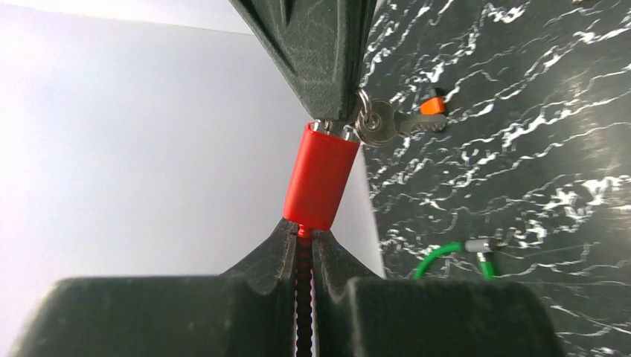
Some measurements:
Given pixel (137,270) and pixel (267,142), the farther one from the lens is pixel (267,142).
Given pixel (592,274) and pixel (59,104), the farther one from the lens is pixel (59,104).
Given pixel (163,38) and pixel (588,191), the farther one from the lens is pixel (163,38).
In camera coordinates, pixel (410,175) has a depth of 63.8 centimeters.
The Euclidean distance from pixel (163,38) to pixel (137,270) measures 52.8 centimeters.
Between pixel (588,191) and pixel (410,175), the distance is 30.9 centimeters.
